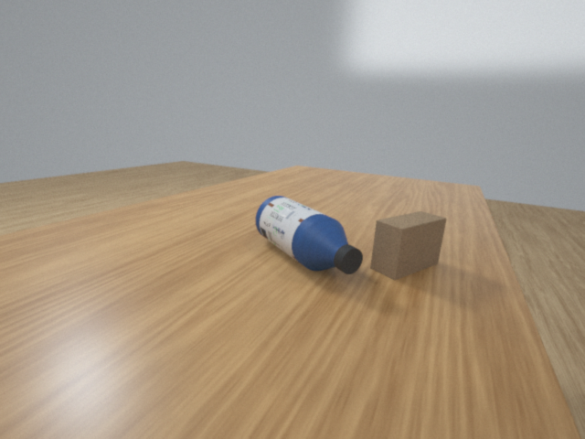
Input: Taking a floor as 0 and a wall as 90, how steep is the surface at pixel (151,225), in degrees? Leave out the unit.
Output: 0
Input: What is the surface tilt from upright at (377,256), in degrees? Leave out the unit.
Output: 0
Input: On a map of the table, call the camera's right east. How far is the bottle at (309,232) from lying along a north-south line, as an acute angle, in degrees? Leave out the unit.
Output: 32
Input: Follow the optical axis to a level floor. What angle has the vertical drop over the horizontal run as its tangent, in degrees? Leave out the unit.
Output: 17
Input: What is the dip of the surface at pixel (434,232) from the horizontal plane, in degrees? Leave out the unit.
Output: 90
